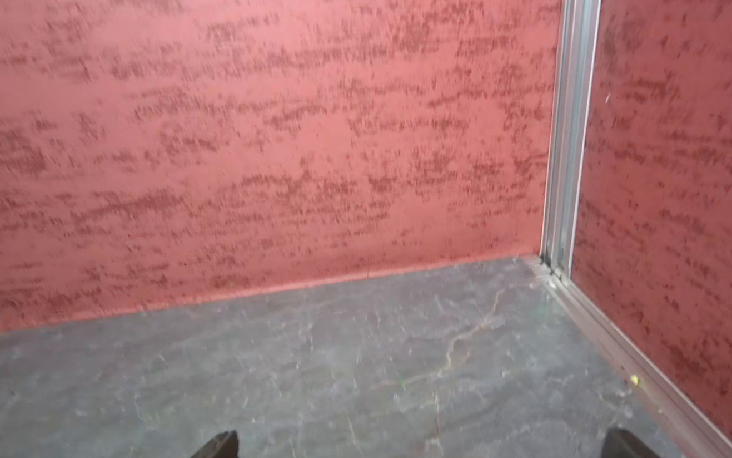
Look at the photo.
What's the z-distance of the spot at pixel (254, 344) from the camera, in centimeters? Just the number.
42.3
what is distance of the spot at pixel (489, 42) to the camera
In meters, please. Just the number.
0.442
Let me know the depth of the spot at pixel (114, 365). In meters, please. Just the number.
0.425
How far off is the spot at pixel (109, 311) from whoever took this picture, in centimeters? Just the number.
54.2
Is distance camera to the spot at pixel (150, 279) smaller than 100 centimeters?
yep
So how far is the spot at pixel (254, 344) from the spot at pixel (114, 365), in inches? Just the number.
5.5
